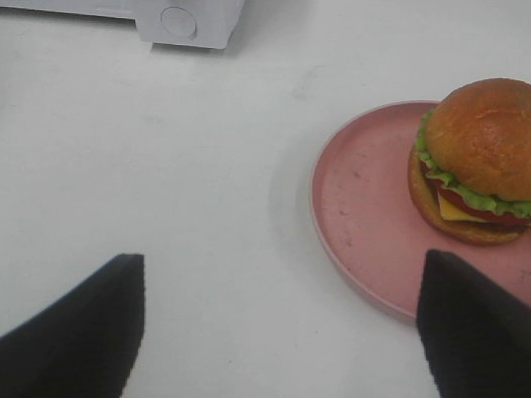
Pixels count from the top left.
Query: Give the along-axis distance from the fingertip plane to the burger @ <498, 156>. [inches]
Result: 8.4
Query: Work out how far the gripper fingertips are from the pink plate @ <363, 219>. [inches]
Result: 11.6
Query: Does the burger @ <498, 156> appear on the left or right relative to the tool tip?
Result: right
